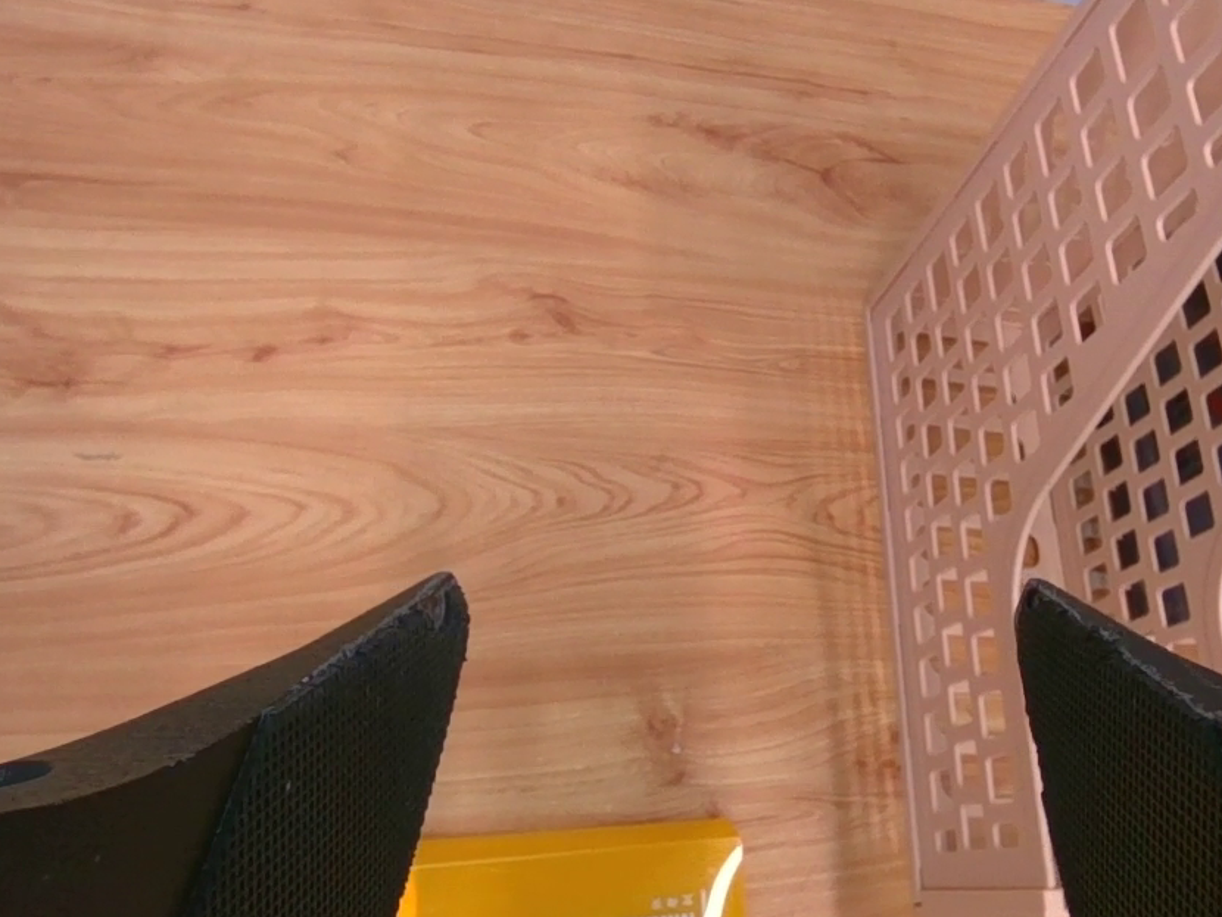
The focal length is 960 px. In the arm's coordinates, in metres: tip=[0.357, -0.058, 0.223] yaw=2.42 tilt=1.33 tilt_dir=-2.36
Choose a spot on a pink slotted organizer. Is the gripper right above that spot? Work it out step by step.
Pink slotted organizer: at (1115, 384)
Going straight down, the gripper lands at: (587, 785)
Offset right in the image ≈ 0.110 m
Offset up in the image ≈ 0.082 m
Image right, in the arm's axes = (cos(yaw), sin(yaw)) = (cos(2.42), sin(2.42)) = (-0.751, 0.661)
Image up, in the arm's axes = (-sin(yaw), cos(yaw)) = (-0.661, -0.751)
Move = offset right × image right + offset up × image up = 0.110 × (-0.751, 0.661) + 0.082 × (-0.661, -0.751) = (-0.137, 0.011) m
Target = tip + move = (0.357, -0.058) + (-0.137, 0.011) = (0.220, -0.047) m
Distance to move = √((-0.137)² + 0.011²) = 0.137 m
Lined up (within 0.02 m)? 0.137 ≥ 0.02, so no
